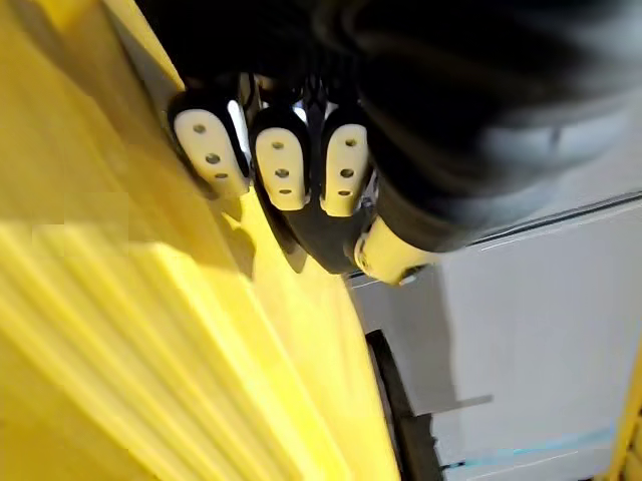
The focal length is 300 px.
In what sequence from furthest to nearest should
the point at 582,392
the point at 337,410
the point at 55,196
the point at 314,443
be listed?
the point at 582,392 > the point at 337,410 > the point at 314,443 > the point at 55,196

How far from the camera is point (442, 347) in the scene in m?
1.095

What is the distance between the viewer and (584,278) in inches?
39.42

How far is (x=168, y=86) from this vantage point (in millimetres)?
108

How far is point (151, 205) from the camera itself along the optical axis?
0.270 ft

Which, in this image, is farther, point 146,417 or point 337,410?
point 337,410

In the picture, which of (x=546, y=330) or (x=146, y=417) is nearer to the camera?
(x=146, y=417)

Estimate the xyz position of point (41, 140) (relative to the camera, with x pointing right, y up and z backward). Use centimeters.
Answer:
(-6.4, 2.4, -6.7)

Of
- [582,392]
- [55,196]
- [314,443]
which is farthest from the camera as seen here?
[582,392]

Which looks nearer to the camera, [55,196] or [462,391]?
[55,196]

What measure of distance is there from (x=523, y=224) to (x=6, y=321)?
1.073 m

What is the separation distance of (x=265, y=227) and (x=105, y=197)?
0.247ft

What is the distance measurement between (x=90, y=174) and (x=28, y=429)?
6.4 cm

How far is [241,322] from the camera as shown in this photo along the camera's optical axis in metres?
0.101

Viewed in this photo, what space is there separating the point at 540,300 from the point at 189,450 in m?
1.225

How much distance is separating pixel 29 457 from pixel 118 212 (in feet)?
0.211

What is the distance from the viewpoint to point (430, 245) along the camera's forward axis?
0.291ft

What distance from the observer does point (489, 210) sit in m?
0.069

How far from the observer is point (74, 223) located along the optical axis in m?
0.070

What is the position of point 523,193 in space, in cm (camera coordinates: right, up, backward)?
(4.2, 1.2, -6.6)

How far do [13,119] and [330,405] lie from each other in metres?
0.172

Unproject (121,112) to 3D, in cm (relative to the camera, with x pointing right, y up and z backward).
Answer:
(-6.0, 3.9, -8.8)

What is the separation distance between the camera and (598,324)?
3.587ft
